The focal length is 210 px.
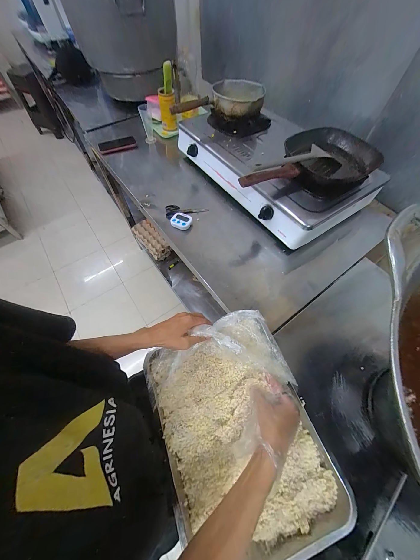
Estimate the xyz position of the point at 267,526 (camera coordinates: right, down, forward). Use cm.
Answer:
(9.5, 40.3, 33.7)

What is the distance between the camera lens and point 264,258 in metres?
0.789

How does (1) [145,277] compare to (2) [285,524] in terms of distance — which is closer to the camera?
(2) [285,524]

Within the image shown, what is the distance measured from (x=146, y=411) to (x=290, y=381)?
0.975 feet

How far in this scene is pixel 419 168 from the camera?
0.646 m

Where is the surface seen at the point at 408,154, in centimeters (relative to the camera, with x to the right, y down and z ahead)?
(61.4, -38.9, 63.6)

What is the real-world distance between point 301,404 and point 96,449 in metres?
0.357

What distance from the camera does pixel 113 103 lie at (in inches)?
47.65

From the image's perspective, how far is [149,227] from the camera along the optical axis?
146.6 cm

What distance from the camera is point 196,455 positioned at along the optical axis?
1.262 ft

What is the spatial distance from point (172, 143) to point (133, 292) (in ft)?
3.720

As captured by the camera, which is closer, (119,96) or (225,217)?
(225,217)

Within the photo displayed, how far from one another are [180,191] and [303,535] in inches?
40.32

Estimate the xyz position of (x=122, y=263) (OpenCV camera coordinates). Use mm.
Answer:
(-739, -144, 1734)

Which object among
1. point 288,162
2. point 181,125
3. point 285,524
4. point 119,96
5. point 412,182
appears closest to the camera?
point 285,524

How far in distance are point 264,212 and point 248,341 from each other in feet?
1.301

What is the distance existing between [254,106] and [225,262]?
1.900ft

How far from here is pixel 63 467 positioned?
20.5 centimetres

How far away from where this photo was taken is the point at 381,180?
641mm

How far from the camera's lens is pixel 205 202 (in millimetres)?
859

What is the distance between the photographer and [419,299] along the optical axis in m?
0.283

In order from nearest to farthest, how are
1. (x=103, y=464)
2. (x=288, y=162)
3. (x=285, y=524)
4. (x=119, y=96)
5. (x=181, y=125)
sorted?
(x=103, y=464) < (x=285, y=524) < (x=288, y=162) < (x=181, y=125) < (x=119, y=96)

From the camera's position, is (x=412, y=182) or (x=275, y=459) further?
(x=412, y=182)
